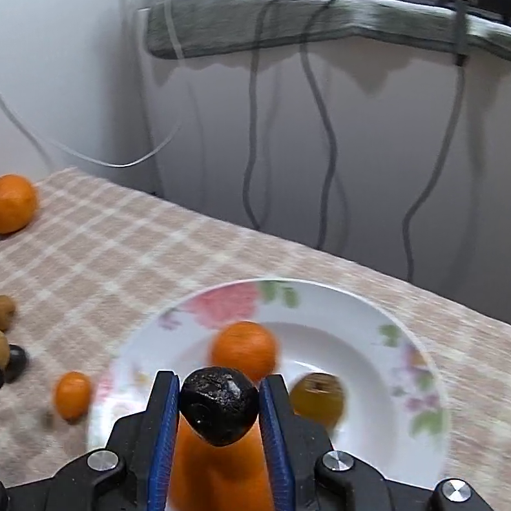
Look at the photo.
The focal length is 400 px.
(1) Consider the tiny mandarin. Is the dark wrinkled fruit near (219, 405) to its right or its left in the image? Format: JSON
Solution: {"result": "right"}
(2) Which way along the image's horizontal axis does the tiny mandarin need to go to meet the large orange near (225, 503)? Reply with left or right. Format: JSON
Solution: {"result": "right"}
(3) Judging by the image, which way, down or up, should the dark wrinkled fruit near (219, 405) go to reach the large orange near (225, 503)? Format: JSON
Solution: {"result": "down"}
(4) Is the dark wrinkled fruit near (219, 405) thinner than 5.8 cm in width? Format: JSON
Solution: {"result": true}
